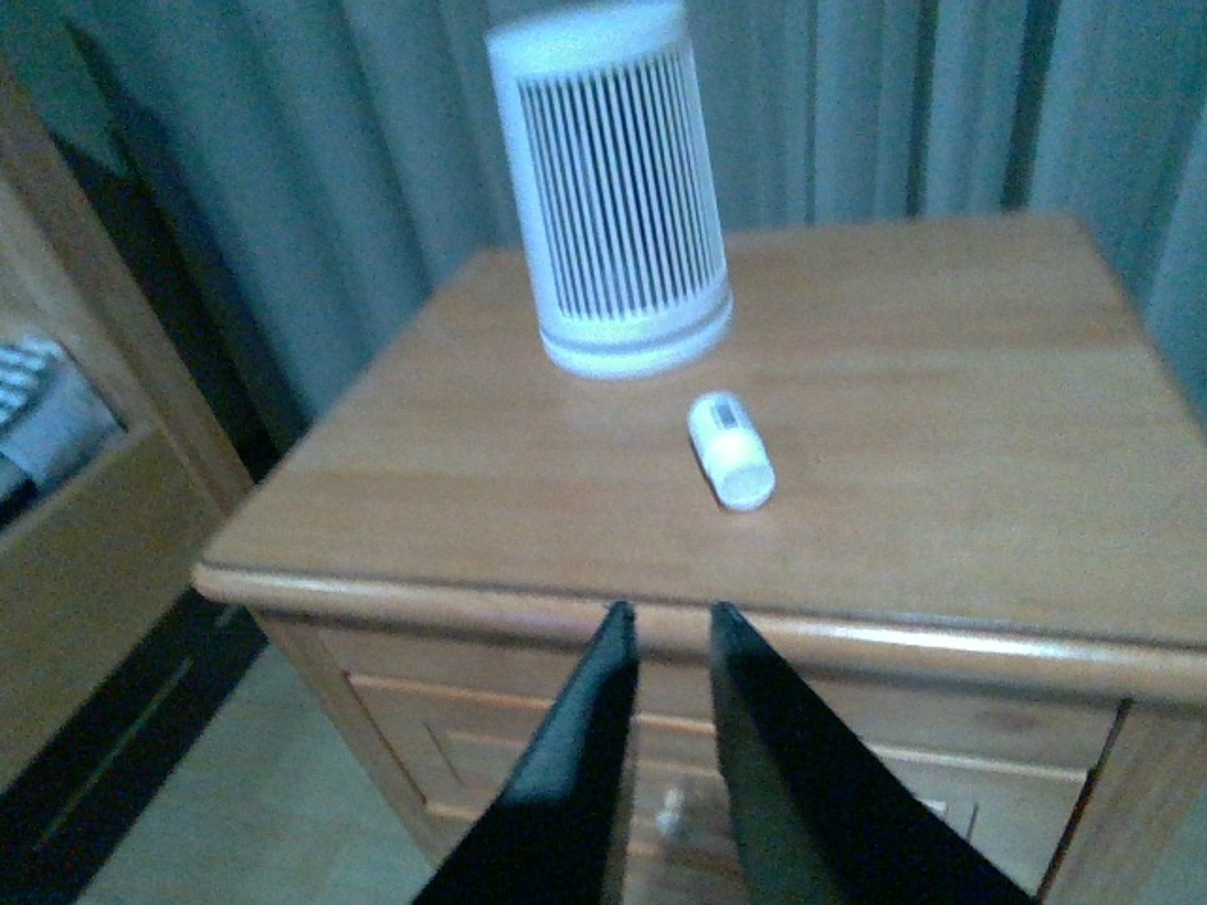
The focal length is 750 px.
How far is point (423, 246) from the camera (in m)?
0.866
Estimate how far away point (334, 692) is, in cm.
46.1
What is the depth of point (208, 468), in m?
0.759
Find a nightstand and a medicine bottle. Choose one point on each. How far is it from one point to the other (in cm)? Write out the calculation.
Nightstand: pixel (943, 434), depth ≈ 39.7 cm
Medicine bottle: pixel (730, 451), depth ≈ 36.4 cm
Gap across the image ≈ 11.9 cm
Depth gap = 39.7 − 36.4 = 3.3 cm
Straight-line distance = √(gap across the image² + depth gap²) = √(11.9² + 3.3²) = 12.3 cm
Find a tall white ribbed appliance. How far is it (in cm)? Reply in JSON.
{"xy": [608, 189], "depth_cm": 43.6}
